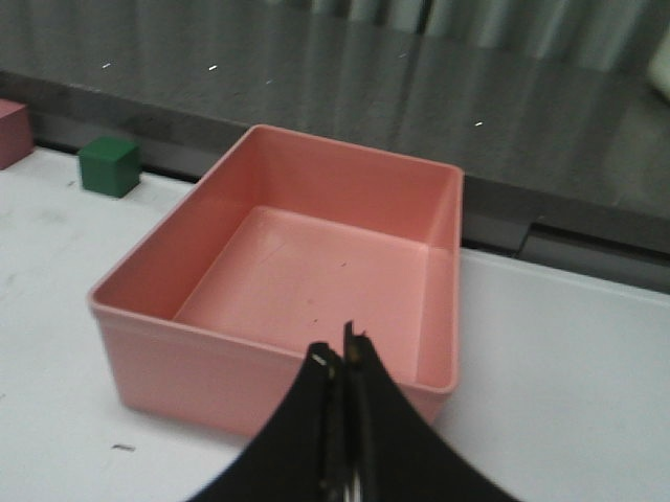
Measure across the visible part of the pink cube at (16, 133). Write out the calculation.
Actual size ≈ 7.0 cm
Opposite edges: (16, 103), (16, 161)
Size in the image = 161 − 103 = 58 px
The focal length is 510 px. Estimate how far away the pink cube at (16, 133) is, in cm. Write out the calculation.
Distance = focal length × actual size / size in the image = 510 × 7.0 / 58 = 61.6 cm
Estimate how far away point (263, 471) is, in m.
0.067
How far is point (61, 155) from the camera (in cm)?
66.3
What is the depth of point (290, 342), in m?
0.450
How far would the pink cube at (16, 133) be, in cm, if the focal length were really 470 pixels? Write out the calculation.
Distance = focal length × actual size / size in the image = 470 × 7.0 / 58 = 56.7 cm
